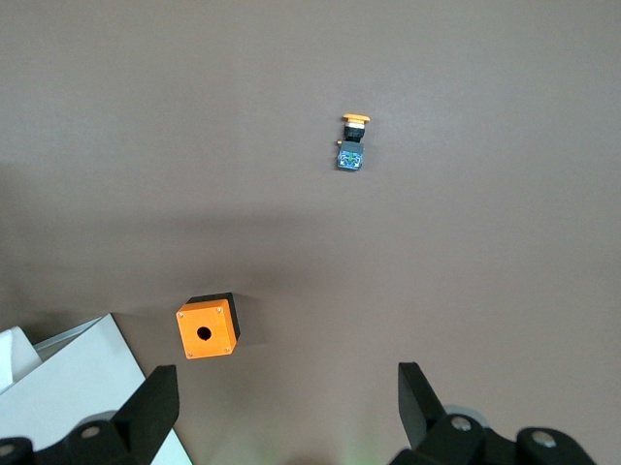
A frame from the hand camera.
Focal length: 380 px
The forward offset of the orange box near <208, 319> from the gripper's fingertips along the gripper's axis is 38.4 centimeters.
Compared with the fingertips, the orange box near <208, 319> sits off to the side by 14.1 centimeters to the left.
